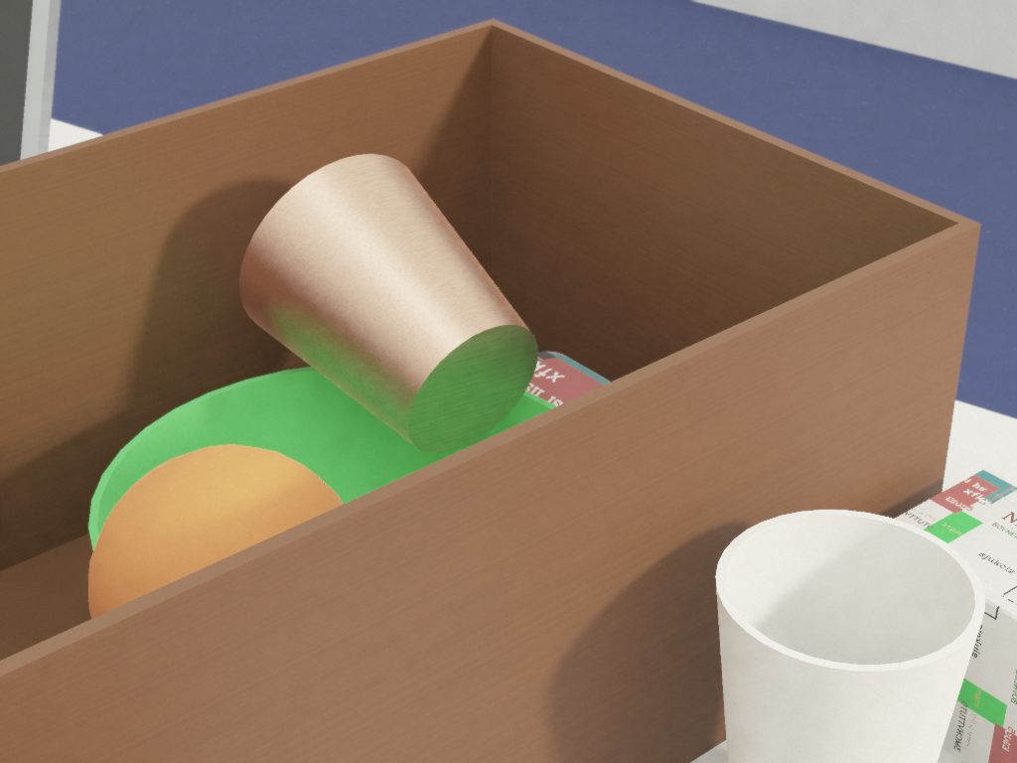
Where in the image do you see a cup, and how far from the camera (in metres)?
(388, 303), 0.708 metres

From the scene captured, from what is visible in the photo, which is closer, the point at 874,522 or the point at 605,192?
the point at 874,522

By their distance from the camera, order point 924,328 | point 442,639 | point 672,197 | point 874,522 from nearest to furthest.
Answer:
point 442,639 → point 874,522 → point 924,328 → point 672,197

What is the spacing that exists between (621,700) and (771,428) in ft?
0.336

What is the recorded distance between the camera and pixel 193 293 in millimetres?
782

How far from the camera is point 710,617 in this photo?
65.6cm

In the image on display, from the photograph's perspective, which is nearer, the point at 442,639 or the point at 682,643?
the point at 442,639

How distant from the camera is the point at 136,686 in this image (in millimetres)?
491

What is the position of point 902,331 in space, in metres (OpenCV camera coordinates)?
(0.135, -0.017, 0.664)

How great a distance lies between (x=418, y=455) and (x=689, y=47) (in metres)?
2.403

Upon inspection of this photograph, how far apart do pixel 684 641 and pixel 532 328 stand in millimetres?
262

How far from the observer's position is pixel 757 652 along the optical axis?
57.4 centimetres

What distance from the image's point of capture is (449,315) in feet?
2.306

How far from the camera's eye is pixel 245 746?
20.75 inches

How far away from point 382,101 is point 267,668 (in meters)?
0.347

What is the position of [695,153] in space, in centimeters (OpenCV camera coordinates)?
(7.3, -8.9, 76.1)

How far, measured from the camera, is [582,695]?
0.624 m

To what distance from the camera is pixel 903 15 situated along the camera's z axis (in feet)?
10.032
